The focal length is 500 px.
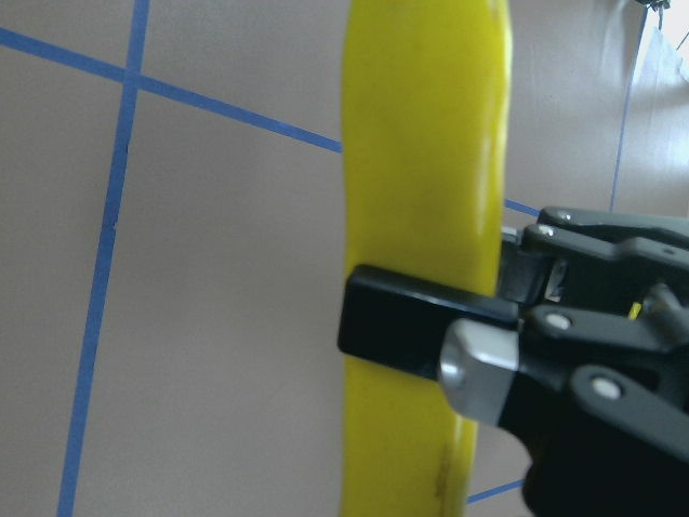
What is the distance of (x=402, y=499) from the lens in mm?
132

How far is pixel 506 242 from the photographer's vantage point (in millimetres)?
145

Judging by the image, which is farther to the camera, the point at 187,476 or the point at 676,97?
the point at 676,97

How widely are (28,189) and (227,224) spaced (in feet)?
0.46

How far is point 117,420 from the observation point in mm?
366

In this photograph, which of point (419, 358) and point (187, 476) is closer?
point (419, 358)

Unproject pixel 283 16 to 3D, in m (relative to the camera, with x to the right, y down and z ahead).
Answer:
(-0.051, -0.203, 0.423)

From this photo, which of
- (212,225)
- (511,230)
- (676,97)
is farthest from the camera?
(676,97)

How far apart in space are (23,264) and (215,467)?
223mm

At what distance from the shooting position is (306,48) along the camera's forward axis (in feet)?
1.44

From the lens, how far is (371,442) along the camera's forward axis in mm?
131

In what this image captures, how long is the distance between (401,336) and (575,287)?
5.6cm

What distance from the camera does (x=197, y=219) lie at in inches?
15.37

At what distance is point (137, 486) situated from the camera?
0.38 m

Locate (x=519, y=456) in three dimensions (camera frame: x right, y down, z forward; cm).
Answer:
(26.1, 29.6, 74.6)

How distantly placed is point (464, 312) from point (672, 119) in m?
1.15

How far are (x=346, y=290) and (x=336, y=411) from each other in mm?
416

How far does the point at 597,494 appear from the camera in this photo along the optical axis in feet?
0.27

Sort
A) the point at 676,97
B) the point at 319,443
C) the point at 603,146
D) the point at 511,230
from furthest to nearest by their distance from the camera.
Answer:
the point at 676,97
the point at 603,146
the point at 319,443
the point at 511,230

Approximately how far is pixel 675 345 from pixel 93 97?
14.02 inches

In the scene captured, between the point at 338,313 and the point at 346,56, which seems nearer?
the point at 346,56

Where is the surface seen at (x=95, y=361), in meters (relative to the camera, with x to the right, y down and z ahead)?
(-0.175, 0.073, 0.353)

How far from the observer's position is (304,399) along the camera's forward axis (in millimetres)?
476
